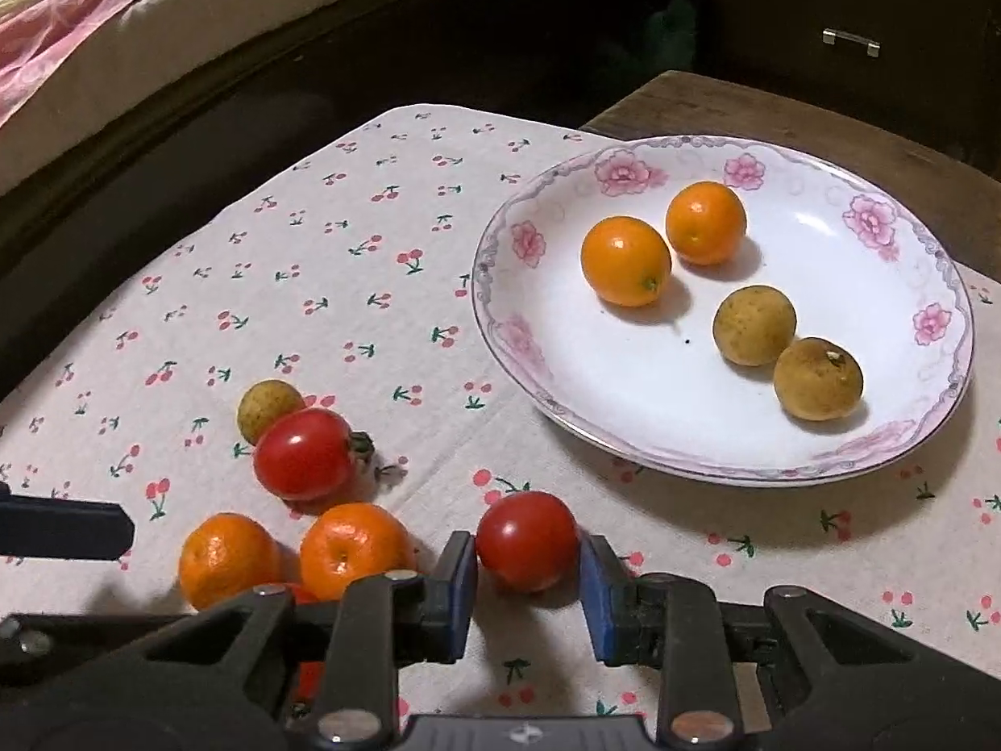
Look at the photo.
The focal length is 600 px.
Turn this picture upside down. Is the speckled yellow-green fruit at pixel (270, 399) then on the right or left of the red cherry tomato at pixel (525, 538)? Right.
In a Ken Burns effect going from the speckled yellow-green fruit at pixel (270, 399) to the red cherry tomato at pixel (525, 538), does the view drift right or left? Right.
